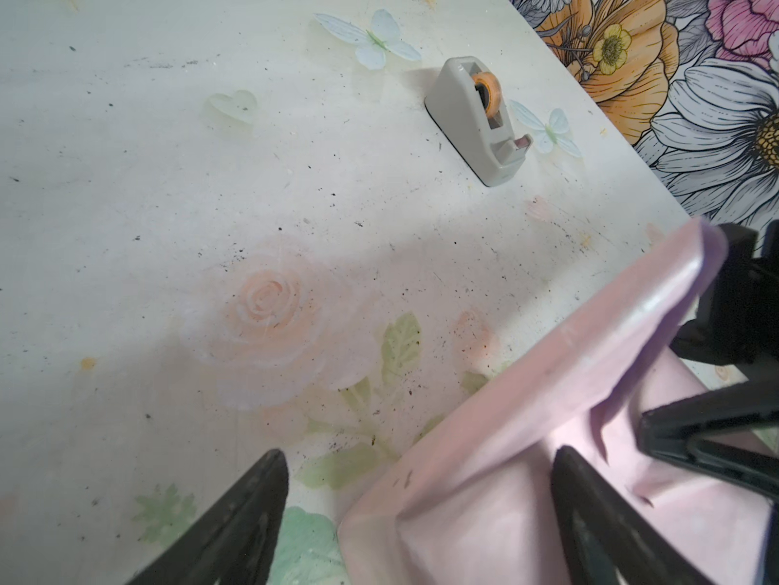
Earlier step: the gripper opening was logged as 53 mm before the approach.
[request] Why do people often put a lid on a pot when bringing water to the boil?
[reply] A lid traps heat and steam, so the water boils sooner.
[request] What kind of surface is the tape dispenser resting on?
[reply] A pale floral-patterned surface
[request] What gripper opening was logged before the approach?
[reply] 53 mm
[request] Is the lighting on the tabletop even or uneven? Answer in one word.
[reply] Uneven
[request] Is the grey tape dispenser near x=477, y=118 further left than the gripper is? Yes or no?
[reply] no
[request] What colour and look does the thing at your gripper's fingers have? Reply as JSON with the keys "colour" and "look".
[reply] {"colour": "pink", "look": "smooth, folded, flexible material"}
